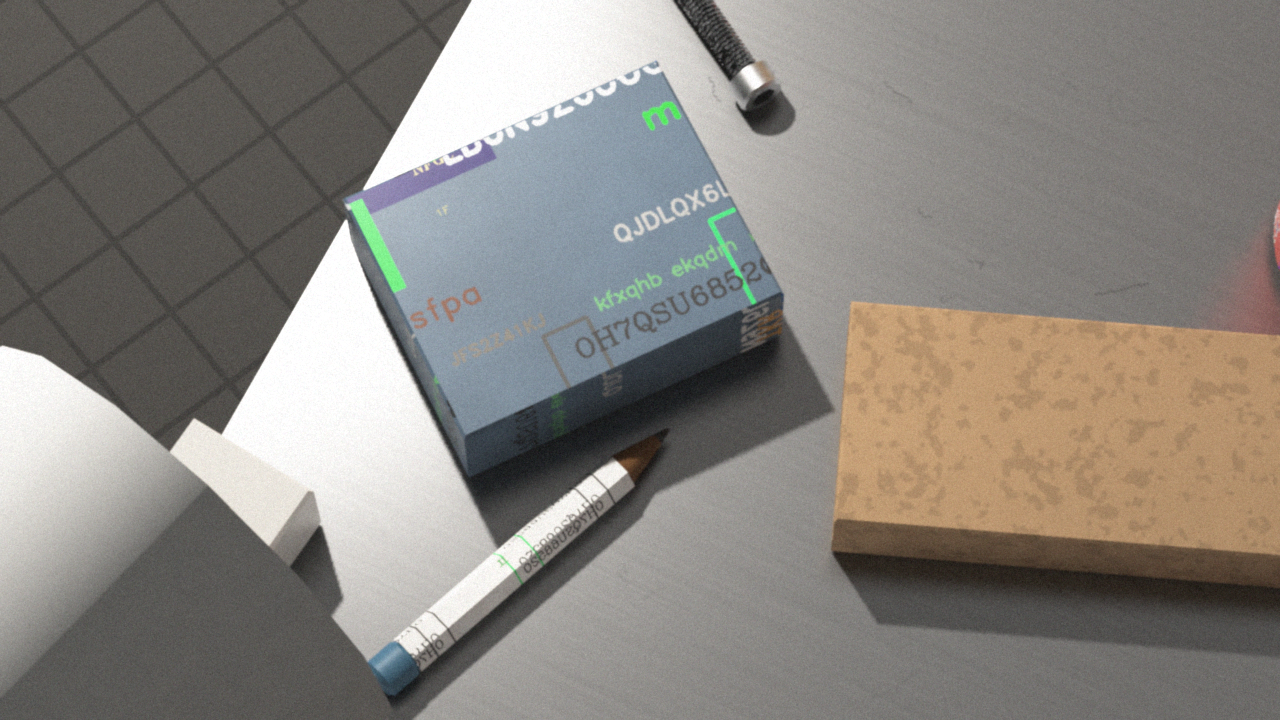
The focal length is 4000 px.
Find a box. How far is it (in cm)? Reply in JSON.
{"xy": [564, 267], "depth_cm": 98.4}
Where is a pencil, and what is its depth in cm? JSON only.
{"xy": [511, 565], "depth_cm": 97.4}
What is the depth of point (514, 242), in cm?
98.6
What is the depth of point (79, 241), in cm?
101.8
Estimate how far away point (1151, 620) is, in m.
0.979
